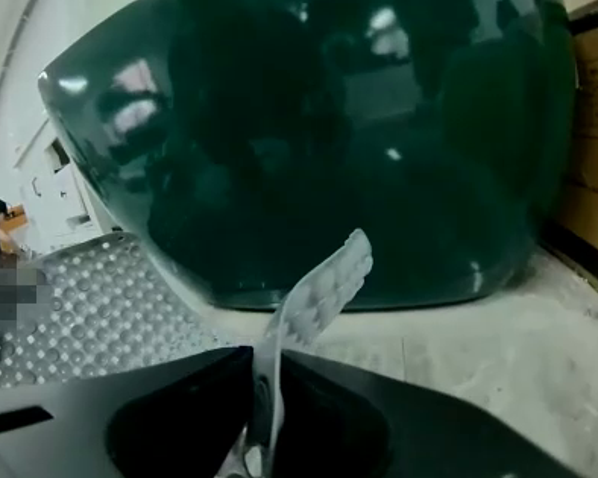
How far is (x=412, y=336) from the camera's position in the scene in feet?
1.19

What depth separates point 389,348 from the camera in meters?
0.35

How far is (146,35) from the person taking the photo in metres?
0.20

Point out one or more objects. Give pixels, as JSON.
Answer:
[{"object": "mat", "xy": [82, 308]}, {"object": "tub", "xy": [339, 111]}]

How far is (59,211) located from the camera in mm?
765

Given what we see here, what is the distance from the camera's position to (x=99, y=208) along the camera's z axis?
710 millimetres

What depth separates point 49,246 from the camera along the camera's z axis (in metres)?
0.98

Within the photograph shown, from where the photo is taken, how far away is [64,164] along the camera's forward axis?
74.3 cm

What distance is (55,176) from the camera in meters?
0.68
